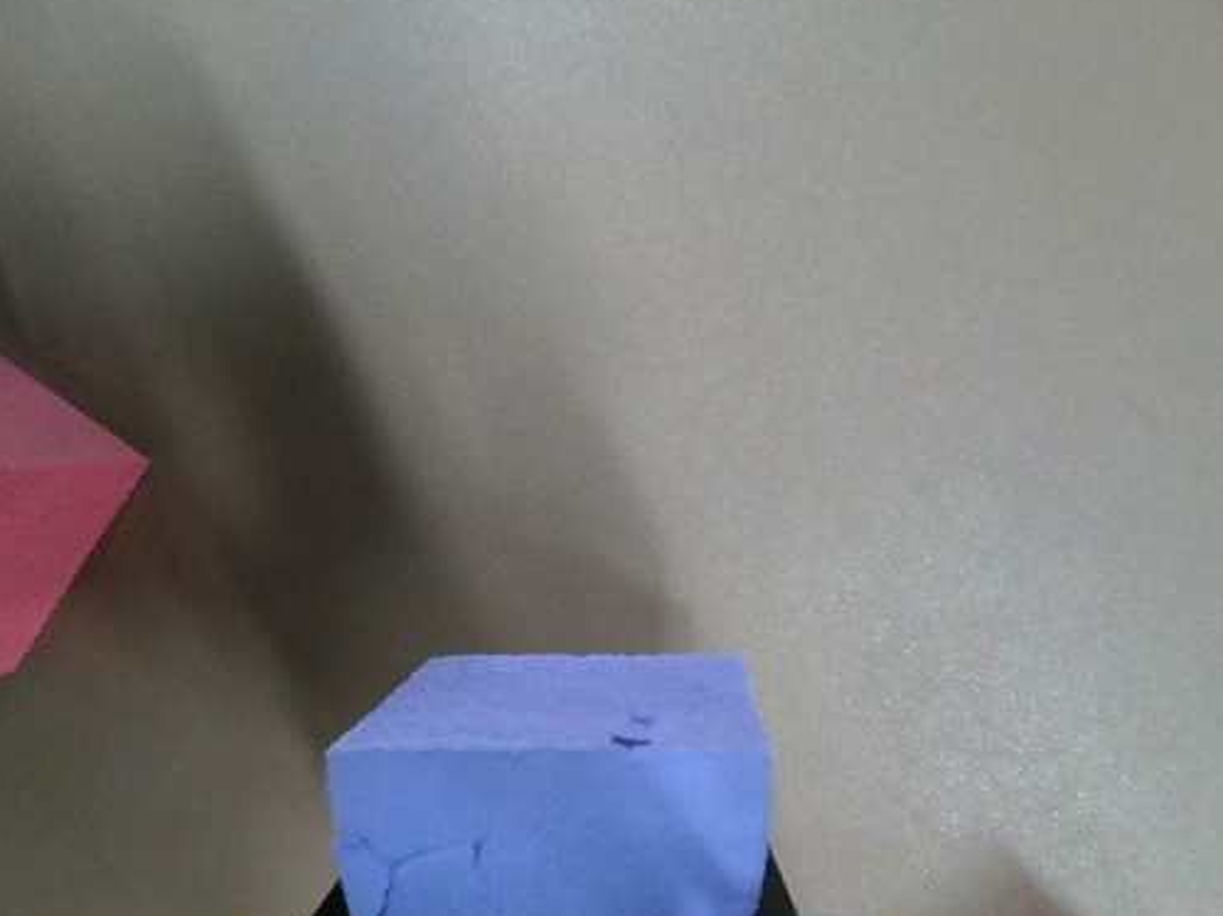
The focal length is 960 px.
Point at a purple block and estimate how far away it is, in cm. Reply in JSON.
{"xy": [552, 816], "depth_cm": 11.9}
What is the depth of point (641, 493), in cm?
20.9
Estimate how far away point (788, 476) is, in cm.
20.7
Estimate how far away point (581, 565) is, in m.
0.210
